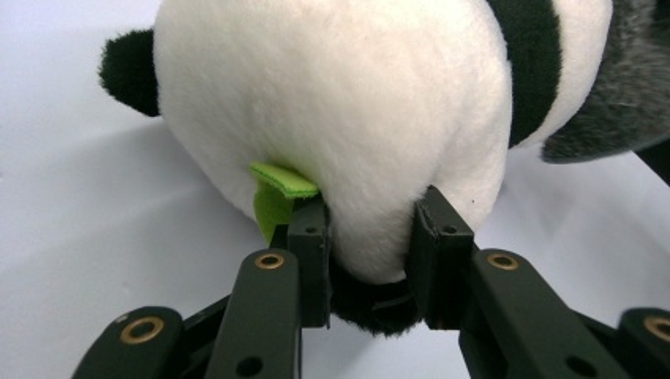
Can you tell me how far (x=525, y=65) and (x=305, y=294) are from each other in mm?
111

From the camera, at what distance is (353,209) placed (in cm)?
8.9

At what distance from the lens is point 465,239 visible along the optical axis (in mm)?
73

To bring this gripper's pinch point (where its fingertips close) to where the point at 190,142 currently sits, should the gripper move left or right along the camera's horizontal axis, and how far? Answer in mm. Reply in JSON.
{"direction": "left", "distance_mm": 55}

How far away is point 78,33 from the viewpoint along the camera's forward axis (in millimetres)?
164

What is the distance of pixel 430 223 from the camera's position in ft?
0.257

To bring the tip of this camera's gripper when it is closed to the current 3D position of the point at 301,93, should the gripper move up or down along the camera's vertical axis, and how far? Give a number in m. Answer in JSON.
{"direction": "up", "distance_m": 0.034}

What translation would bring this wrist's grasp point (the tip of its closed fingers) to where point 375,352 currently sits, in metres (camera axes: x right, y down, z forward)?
(0.009, 0.067, 0.042)

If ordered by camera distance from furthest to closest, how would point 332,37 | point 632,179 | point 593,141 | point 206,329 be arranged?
point 632,179 → point 593,141 → point 332,37 → point 206,329

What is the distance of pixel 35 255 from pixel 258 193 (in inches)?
3.17

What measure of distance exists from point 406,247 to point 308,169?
0.034 metres

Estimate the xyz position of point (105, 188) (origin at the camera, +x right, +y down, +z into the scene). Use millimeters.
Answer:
(-91, 0, 135)

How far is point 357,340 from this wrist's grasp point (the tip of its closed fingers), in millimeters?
73

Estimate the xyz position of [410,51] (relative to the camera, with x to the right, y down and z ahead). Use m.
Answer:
(0.020, -0.037, 0.092)

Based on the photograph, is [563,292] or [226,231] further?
[563,292]

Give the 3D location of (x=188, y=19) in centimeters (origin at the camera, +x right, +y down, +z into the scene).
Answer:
(-3.7, -4.3, 8.5)

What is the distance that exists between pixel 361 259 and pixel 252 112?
0.049 meters

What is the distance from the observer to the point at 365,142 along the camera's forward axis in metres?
0.080

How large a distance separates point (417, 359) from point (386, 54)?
0.461ft

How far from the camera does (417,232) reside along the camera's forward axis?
3.37 inches

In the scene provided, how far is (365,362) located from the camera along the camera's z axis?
0.496ft

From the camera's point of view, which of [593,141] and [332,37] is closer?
[332,37]

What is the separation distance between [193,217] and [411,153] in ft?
0.340

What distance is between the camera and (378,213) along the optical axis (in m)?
0.088

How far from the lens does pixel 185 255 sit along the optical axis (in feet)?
0.451

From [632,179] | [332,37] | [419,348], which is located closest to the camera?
[332,37]

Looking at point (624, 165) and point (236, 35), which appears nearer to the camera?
point (236, 35)
